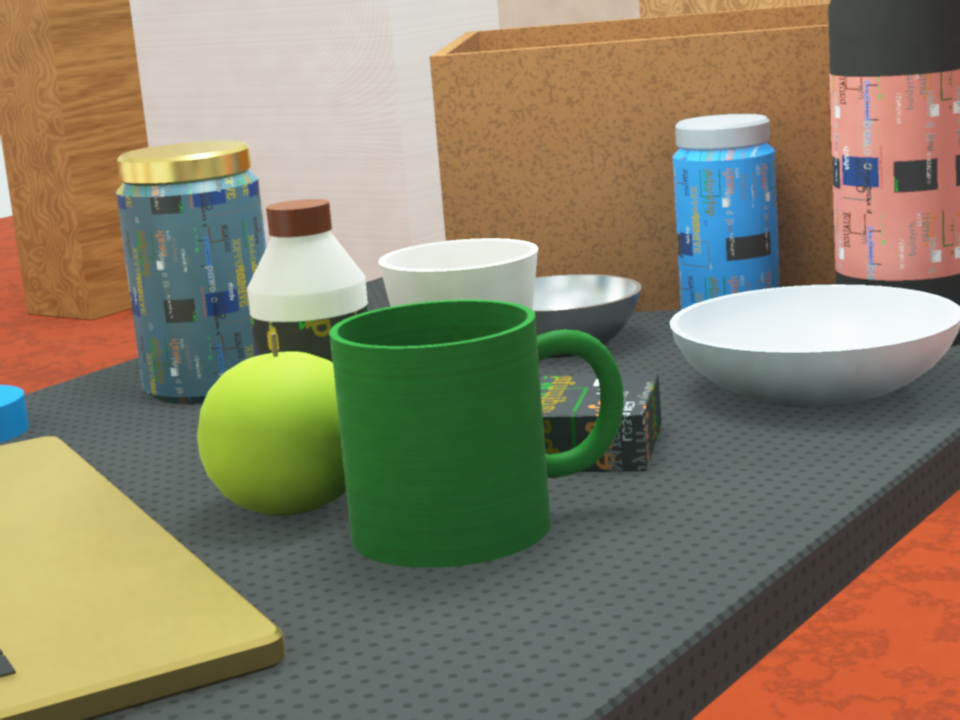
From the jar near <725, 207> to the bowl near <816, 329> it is 0.11 meters.
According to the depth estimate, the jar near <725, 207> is 0.98 meters from the camera.
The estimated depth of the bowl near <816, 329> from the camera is 0.90 meters.
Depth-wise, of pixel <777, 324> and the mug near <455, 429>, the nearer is the mug near <455, 429>.
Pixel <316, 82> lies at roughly 2.45 meters from the camera.
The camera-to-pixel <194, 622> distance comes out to 0.59 meters.
